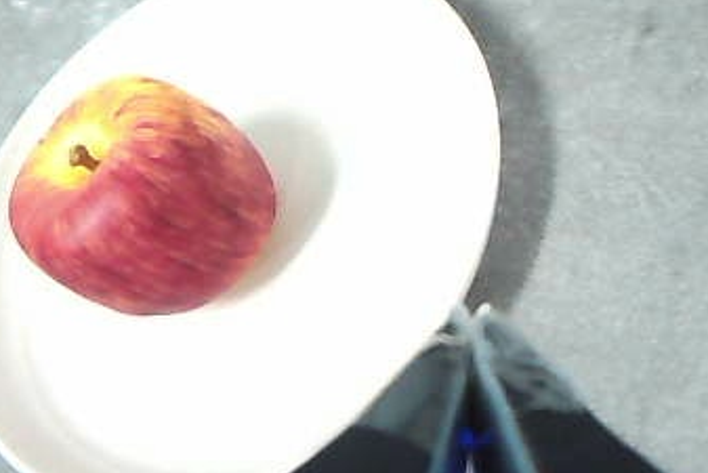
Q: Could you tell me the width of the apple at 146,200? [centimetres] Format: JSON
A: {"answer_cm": 7}
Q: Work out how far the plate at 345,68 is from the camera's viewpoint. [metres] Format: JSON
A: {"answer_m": 0.34}
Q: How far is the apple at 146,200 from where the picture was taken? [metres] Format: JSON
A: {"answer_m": 0.27}
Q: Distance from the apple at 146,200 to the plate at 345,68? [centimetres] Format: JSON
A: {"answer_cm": 10}
